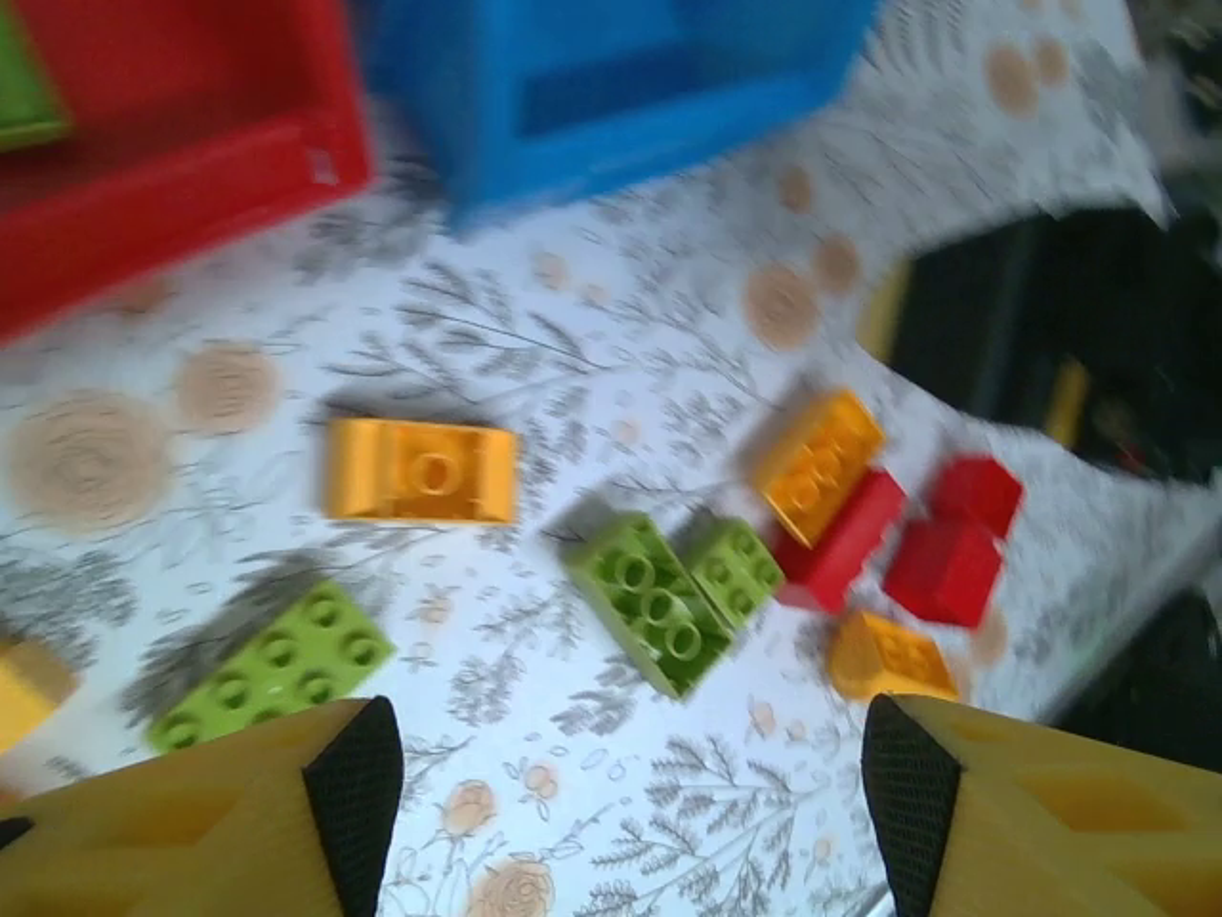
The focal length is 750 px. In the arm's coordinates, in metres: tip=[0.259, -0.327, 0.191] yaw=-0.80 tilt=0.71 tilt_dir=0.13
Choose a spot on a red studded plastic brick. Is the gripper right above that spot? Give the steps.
Red studded plastic brick: at (944, 572)
Where the gripper would land: (391, 613)
Offset right in the picture ≈ 0.228 m
Offset up in the picture ≈ 0.007 m
Picture right, in the arm's axes = (cos(yaw), sin(yaw)) = (cos(-0.80), sin(-0.80)) = (0.697, -0.717)
Picture up, in the arm's axes = (-sin(yaw), cos(yaw)) = (0.717, 0.697)
Move = offset right × picture right + offset up × picture up = 0.228 × (0.697, -0.717) + 0.007 × (0.717, 0.697) = (0.164, -0.159) m
New position = tip + move = (0.259, -0.327) + (0.164, -0.159) = (0.423, -0.486) m
Distance to move = √(0.164² + (-0.159)²) = 0.228 m
Lined up (within 0.02 m)? 0.228 ≥ 0.02, so no
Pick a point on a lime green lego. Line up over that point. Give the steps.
Lime green lego: at (634, 581)
Where the gripper would land: (391, 613)
Offset right in the picture ≈ 0.083 m
Offset up in the picture ≈ 0.008 m
Picture right, in the arm's axes = (cos(yaw), sin(yaw)) = (cos(-0.80), sin(-0.80)) = (0.697, -0.717)
Picture up, in the arm's axes = (-sin(yaw), cos(yaw)) = (0.717, 0.697)
Move = offset right × picture right + offset up × picture up = 0.083 × (0.697, -0.717) + 0.008 × (0.717, 0.697) = (0.064, -0.054) m
New position = tip + move = (0.259, -0.327) + (0.064, -0.054) = (0.323, -0.381) m
Distance to move = √(0.064² + (-0.054)²) = 0.084 m
Lined up before the move (within 0.02 m)? 0.084 ≥ 0.02, so no
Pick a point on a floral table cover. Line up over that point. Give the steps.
Floral table cover: at (642, 329)
Where the gripper would land: (391, 613)
Offset right in the picture ≈ 0.095 m
Offset up in the picture ≈ 0.106 m
Picture right, in the arm's axes = (cos(yaw), sin(yaw)) = (cos(-0.80), sin(-0.80)) = (0.697, -0.717)
Picture up, in the arm's axes = (-sin(yaw), cos(yaw)) = (0.717, 0.697)
Move = offset right × picture right + offset up × picture up = 0.095 × (0.697, -0.717) + 0.106 × (0.717, 0.697) = (0.142, 0.006) m
New position = tip + move = (0.259, -0.327) + (0.142, 0.006) = (0.401, -0.321) m
Distance to move = √(0.142² + 0.006²) = 0.142 m
Lined up before the move (within 0.02 m)? 0.142 ≥ 0.02, so no
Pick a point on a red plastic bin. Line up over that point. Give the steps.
Red plastic bin: at (214, 109)
Where the gripper would land: (391, 613)
Offset right in the picture ≈ -0.058 m
Offset up in the picture ≈ 0.158 m
Picture right, in the arm's axes = (cos(yaw), sin(yaw)) = (cos(-0.80), sin(-0.80)) = (0.697, -0.717)
Picture up, in the arm's axes = (-sin(yaw), cos(yaw)) = (0.717, 0.697)
Move = offset right × picture right + offset up × picture up = -0.058 × (0.697, -0.717) + 0.158 × (0.717, 0.697) = (0.073, 0.152) m
New position = tip + move = (0.259, -0.327) + (0.073, 0.152) = (0.332, -0.175) m
Distance to move = √(0.073² + 0.152²) = 0.169 m
Lined up before the move (within 0.02 m)? 0.169 ≥ 0.02, so no
